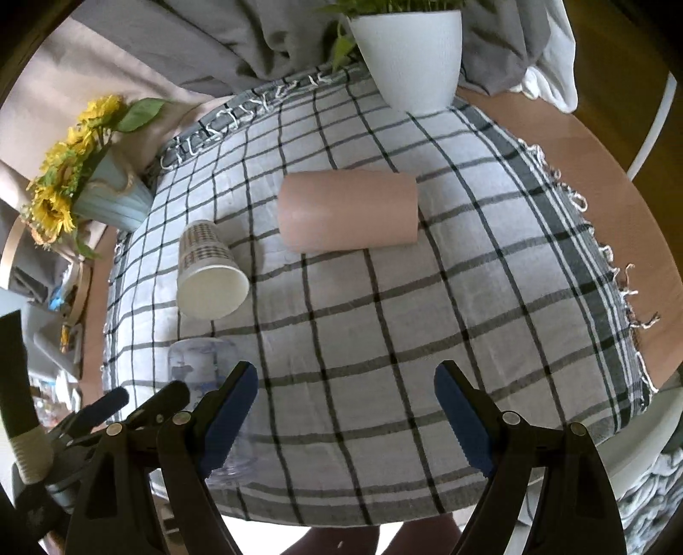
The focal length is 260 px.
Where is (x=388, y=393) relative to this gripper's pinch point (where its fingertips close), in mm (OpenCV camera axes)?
(33, 40, 61)

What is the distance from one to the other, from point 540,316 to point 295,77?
50.4cm

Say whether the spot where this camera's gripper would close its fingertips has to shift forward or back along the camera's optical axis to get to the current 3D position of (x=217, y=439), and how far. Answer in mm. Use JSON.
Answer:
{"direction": "back", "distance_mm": 61}

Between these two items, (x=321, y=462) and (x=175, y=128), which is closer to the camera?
(x=321, y=462)

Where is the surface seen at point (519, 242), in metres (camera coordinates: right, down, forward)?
(0.158, -0.046, 0.196)

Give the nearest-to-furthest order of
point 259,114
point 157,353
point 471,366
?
point 471,366
point 157,353
point 259,114

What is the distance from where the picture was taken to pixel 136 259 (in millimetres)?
357

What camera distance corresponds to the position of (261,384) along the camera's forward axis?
22.1 centimetres

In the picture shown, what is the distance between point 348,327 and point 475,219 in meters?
0.153

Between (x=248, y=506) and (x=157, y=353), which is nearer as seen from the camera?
(x=248, y=506)

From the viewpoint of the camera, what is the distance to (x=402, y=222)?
0.186m

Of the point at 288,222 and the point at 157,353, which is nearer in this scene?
the point at 288,222

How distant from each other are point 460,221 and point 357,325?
0.133 metres

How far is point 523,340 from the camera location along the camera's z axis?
17.1 centimetres

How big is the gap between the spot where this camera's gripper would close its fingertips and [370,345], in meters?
0.080

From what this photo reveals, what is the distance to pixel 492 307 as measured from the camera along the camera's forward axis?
0.617 ft

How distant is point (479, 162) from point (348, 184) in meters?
0.165

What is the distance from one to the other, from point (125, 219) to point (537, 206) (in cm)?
63.9

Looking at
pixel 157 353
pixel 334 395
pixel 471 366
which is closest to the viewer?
pixel 471 366

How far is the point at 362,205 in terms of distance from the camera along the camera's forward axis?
0.184 metres

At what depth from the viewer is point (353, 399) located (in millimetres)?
196

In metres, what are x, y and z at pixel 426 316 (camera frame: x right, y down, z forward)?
(0.065, 0.018, 0.202)

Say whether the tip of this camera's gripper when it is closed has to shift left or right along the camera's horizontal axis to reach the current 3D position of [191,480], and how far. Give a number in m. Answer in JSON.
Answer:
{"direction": "left", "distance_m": 0.039}

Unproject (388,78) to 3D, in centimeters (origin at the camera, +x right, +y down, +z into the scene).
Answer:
(5.6, -27.0, 24.6)

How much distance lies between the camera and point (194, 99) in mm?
360

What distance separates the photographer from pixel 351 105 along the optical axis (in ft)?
1.074

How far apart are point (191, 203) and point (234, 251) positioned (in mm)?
167
